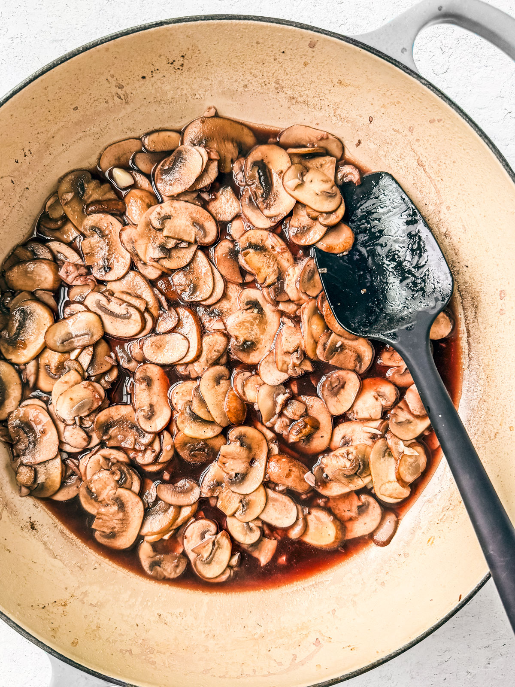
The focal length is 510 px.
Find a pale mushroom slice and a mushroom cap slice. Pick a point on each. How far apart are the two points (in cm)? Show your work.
Pale mushroom slice: at (252, 327), depth ≈ 24.0 cm
Mushroom cap slice: at (220, 138), depth ≈ 24.6 cm
Difference across the image ≈ 9.2 cm
Depth difference = 24.6 - 24.0 = 0.6 cm
Distance = sqrt(difference across the image^2 + depth difference^2) = sqrt(9.2^2 + 0.6^2) = 9.2 cm
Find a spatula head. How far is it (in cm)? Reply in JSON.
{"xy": [385, 264], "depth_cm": 23.6}
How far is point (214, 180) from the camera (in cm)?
24.3
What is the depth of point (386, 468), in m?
0.24
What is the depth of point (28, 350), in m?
0.24
